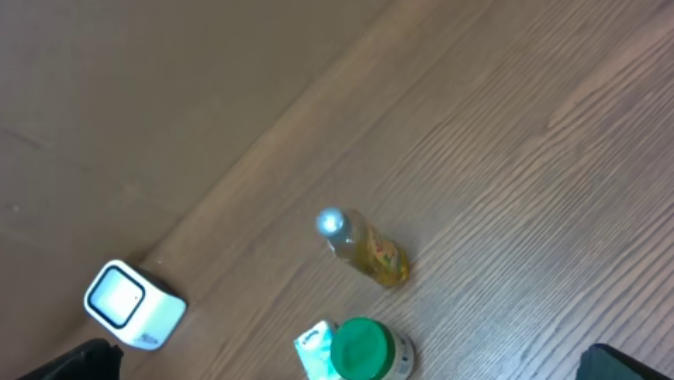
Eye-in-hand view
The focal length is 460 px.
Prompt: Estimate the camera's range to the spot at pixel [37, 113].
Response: About 0.598 metres.

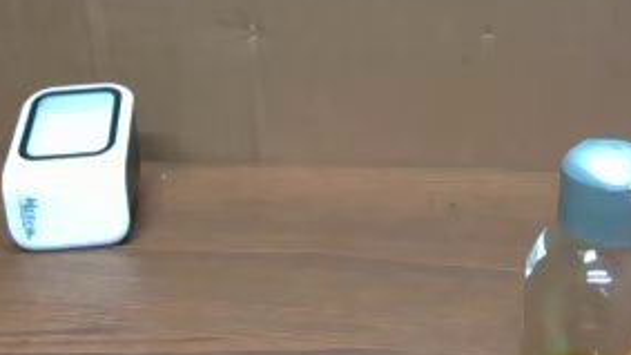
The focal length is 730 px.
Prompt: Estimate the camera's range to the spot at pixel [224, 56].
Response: About 0.623 metres.

